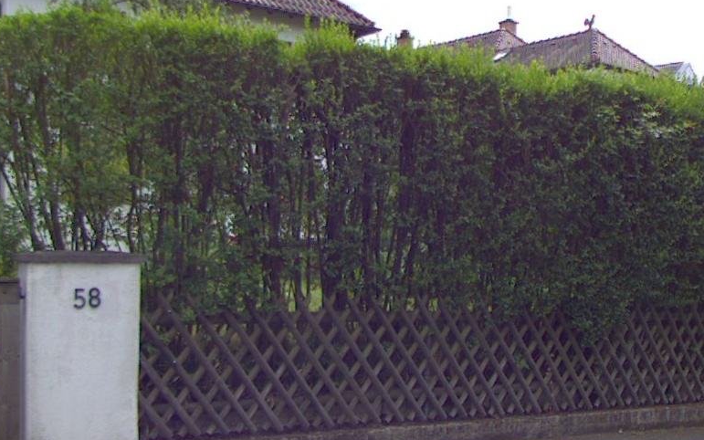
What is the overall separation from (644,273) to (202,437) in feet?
14.1

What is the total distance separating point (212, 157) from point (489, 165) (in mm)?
3141

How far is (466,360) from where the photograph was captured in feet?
24.8

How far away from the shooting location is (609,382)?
829cm

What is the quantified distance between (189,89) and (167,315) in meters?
1.50

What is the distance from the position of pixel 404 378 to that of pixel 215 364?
5.12 ft

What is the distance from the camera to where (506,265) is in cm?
854

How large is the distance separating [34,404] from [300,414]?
77.4 inches

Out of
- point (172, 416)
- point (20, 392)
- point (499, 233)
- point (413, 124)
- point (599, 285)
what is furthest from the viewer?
point (599, 285)

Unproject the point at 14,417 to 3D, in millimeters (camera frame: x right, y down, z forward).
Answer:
(-2120, 1194, 5558)

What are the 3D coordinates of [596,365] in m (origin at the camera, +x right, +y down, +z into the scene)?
(2.29, 1.31, 8.36)

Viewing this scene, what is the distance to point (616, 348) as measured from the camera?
828 centimetres

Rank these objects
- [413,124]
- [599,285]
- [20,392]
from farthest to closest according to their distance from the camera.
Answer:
[599,285] > [413,124] > [20,392]

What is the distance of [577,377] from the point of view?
8037mm

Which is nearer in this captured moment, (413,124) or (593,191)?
(413,124)

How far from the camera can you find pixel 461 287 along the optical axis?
753 centimetres

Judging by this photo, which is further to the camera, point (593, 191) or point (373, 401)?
point (593, 191)

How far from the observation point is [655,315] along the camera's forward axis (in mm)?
8532

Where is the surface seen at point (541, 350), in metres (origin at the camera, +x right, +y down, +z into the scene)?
(1.73, 1.16, 8.19)

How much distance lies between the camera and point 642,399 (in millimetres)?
8439

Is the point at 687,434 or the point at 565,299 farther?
the point at 687,434

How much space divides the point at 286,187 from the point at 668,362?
13.6 feet

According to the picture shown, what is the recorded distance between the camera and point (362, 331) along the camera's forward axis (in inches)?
269
